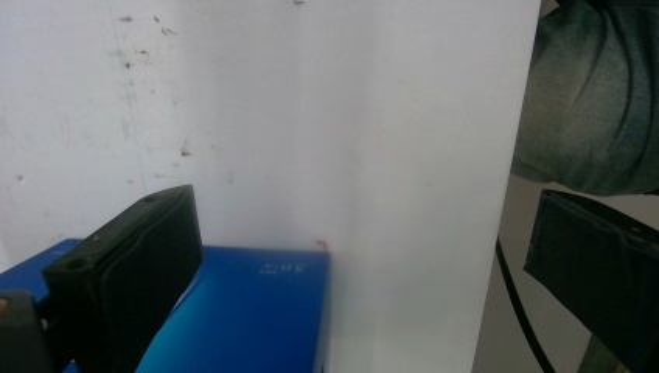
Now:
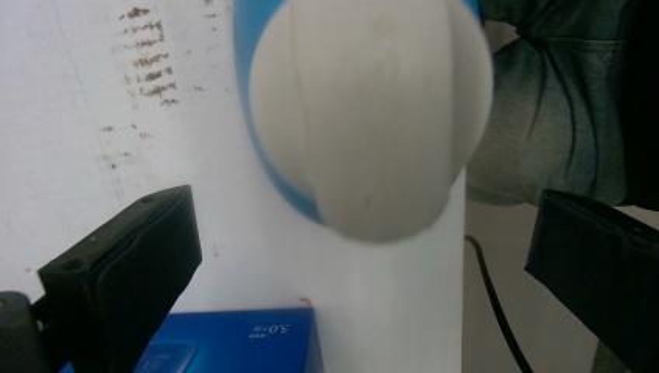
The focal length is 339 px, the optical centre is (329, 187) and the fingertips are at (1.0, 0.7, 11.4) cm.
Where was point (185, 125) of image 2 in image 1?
[215, 22]
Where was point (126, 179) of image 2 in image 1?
[140, 82]
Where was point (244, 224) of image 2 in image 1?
[266, 149]
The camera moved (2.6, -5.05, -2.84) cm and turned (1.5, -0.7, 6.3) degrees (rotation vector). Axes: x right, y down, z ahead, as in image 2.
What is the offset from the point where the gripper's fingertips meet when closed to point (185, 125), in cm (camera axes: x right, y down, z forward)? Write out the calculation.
In image 1: (215, 22)
Lens distortion: small
Without the rotation = (215, 22) rotated by (-1.5, 0.7, -6.3) degrees = (204, 46)
Disparity in y = 46 - 125 = -79 px
Pixels from centre = 46 - 187 = -141 px
Depth = (focal length * move down - pixels from centre * move ahead) / disparity = (339 * (-5.05) - (-141) * (-2.84)) / (-79) = (-1711.95 - 400.44) / (-79) = -2112.39 / (-79) = 26.7 cm
Right of the camera = (x - centre x) * depth / focal length = (185 - 329) * 26.7 / 339 = -11.3 cm
Down from the camera = (y - centre y) * depth / focal length = (125 - 187) * 26.7 / 339 = -4.9 cm
Offset = (right, down, depth) - fingertips = (-11.3, -4.9, 26.7) - (1.0, 0.7, 11.4) = (-12.3, -5.6, 15.3) cm
Between the fingers? no
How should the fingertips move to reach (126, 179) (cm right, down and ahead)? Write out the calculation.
In image 1: (140, 82)
Lens distortion: small
Without the rotation = (140, 82) rotated by (-1.5, 0.7, -6.3) degrees = (137, 113)
Disparity in y = 113 - 179 = -66 px
Pixels from centre = 113 - 187 = -74 px
Depth = (focal length * move down - pixels from centre * move ahead) / disparity = (339 * (-5.05) - (-74) * (-2.84)) / (-66) = (-1711.95 - 210.16) / (-66) = -1922.11 / (-66) = 29.1 cm
Right of the camera: about -17.6 cm
Down from the camera: about -0.7 cm
Offset = (right, down, depth) - fingertips = (-17.6, -0.7, 29.1) - (1.0, 0.7, 11.4) = (-18.6, -1.4, 17.7) cm
Between the fingers? no
